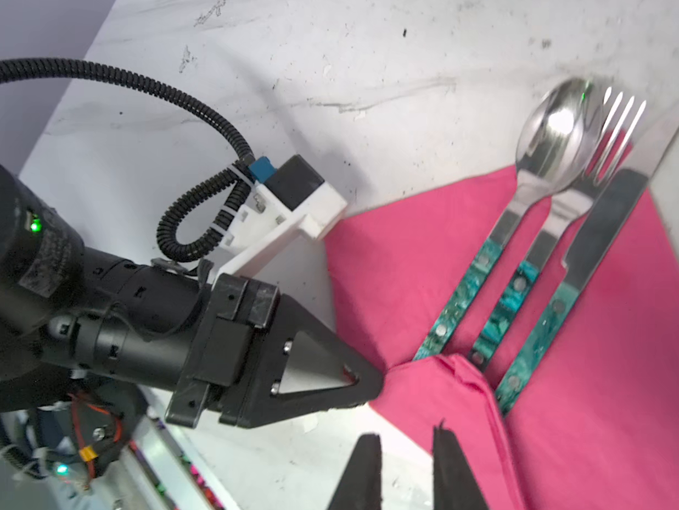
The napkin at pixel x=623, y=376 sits 7in from the camera.
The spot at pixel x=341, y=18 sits 12in from the camera.
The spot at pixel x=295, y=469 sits 10in from the camera.
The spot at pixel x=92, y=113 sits 18in from the camera.
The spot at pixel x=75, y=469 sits 14in from the camera.
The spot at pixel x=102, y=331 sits 8in from the camera.
